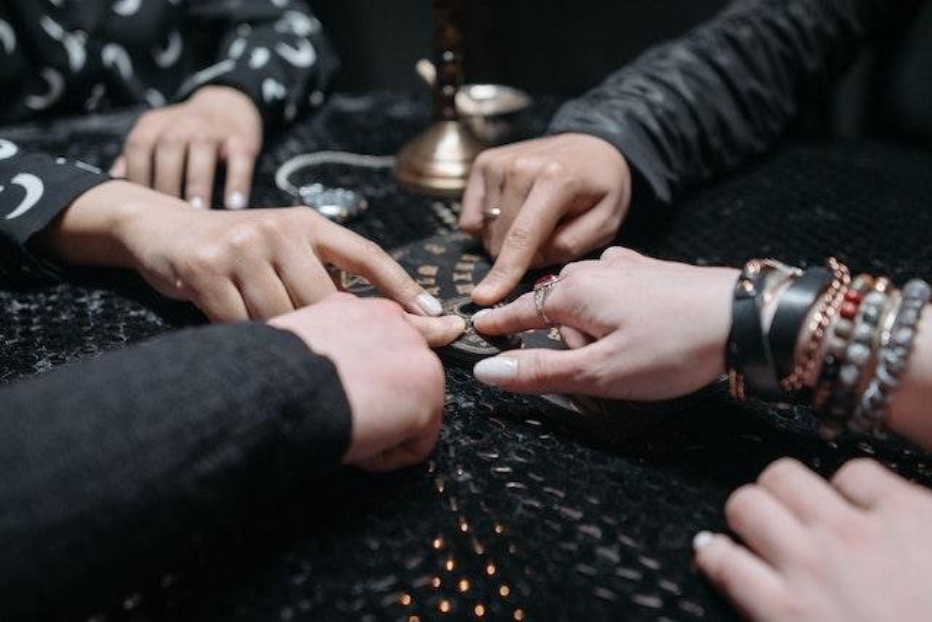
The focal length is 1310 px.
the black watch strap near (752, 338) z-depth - 55 centimeters
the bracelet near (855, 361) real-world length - 7 centimeters
